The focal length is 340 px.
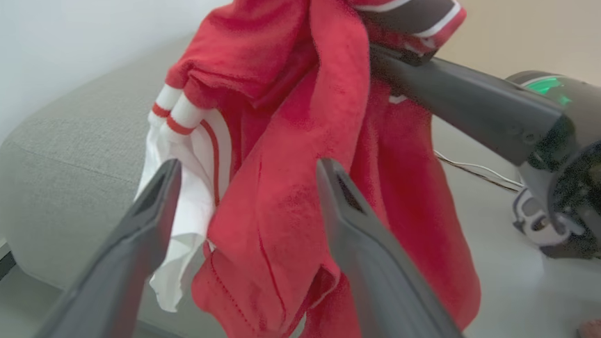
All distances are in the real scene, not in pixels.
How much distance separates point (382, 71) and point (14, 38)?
0.59 meters

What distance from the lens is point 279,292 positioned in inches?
5.85

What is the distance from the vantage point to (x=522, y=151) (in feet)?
0.51

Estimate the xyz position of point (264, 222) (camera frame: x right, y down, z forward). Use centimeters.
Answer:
(-1.5, 2.3, 14.4)

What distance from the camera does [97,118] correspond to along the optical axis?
42.3cm

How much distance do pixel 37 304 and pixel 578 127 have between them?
2.325 feet

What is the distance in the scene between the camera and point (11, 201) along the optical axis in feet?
1.26

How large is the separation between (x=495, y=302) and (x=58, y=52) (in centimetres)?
99.0

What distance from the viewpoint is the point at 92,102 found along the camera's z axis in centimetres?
45.2

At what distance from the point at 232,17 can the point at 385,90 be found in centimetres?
8.3

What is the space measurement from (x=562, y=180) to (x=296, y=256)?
0.11 meters

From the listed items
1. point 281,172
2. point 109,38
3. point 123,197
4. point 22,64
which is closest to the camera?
point 281,172

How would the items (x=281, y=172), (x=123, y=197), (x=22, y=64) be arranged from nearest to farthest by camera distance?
(x=281, y=172) → (x=123, y=197) → (x=22, y=64)

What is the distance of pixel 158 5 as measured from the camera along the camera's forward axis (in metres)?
0.82

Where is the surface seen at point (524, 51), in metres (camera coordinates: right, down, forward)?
(0.740, -0.393, 1.215)

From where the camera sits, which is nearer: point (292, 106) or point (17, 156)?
point (292, 106)

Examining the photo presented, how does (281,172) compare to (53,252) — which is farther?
(53,252)

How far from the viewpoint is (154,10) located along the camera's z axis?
31.92 inches

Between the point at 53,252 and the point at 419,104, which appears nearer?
the point at 419,104

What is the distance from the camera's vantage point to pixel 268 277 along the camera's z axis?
14.8 centimetres

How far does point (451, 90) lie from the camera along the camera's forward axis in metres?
0.16

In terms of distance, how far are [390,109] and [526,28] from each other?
127.3 cm

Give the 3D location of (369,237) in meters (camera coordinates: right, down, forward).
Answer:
(0.017, 0.017, 0.088)
